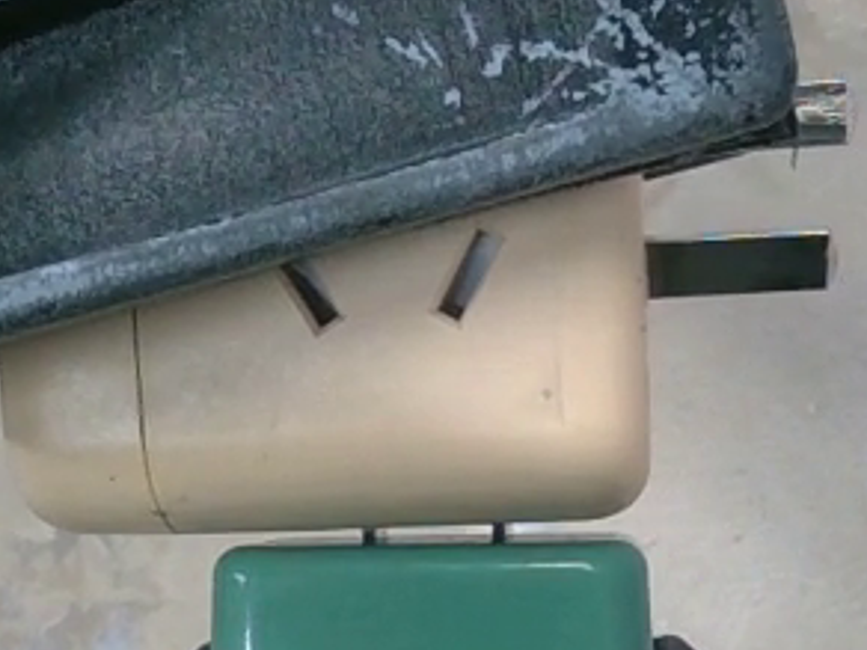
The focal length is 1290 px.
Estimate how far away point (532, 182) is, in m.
0.09
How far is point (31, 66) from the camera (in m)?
0.09
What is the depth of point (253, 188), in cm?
9.1
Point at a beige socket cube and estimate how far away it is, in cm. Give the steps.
Location: (402, 381)
Edges: (1, 384), (644, 346)
Span in pixels = sqrt((644 - 1)**2 + (384 - 346)**2) = 644 px
Real span ~ 5.4 cm
Distance from the camera = focal length * real span / span in pixels = 1290 * 5.4 / 644 = 10.8 cm
